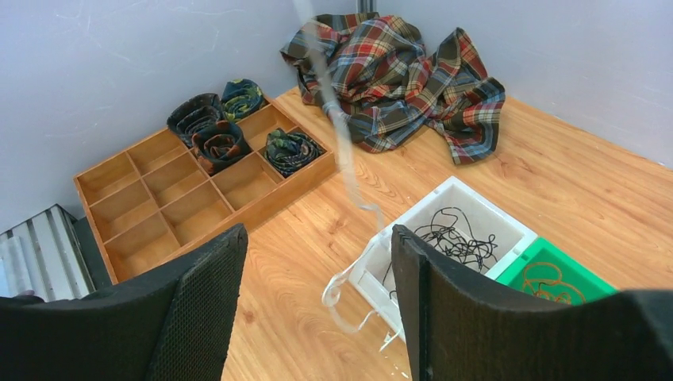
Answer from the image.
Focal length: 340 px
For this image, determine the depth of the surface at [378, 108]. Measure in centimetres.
About 58.7 centimetres.
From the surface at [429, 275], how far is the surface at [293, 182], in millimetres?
About 426 millimetres.
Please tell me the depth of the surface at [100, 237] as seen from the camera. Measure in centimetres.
About 47.2 centimetres.
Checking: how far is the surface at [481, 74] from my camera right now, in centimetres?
About 64.4 centimetres.
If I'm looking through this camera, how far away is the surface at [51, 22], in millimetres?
About 450 millimetres.
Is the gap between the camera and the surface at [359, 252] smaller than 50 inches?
Yes.
